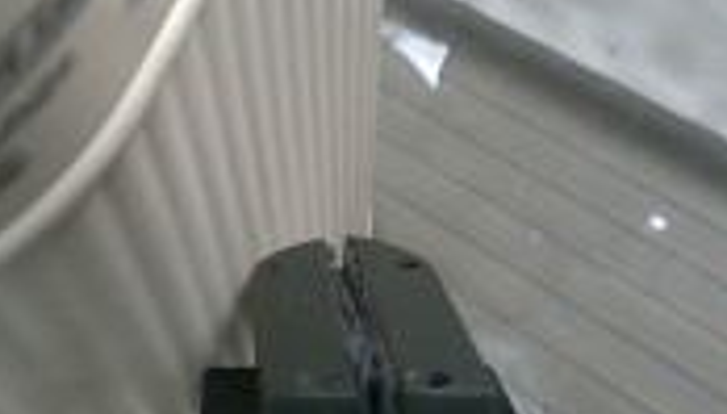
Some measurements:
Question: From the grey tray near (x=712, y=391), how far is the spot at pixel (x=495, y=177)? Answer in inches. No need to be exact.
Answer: 2 inches

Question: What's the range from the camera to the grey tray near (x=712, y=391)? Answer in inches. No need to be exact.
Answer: 7 inches

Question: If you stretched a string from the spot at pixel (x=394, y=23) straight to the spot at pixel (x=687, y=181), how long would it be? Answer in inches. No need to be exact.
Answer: 3 inches

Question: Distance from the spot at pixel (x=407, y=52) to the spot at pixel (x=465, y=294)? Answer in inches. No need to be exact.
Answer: 2 inches

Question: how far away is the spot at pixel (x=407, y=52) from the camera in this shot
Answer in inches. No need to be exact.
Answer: 8 inches

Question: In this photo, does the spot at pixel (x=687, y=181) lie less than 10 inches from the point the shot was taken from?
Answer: Yes

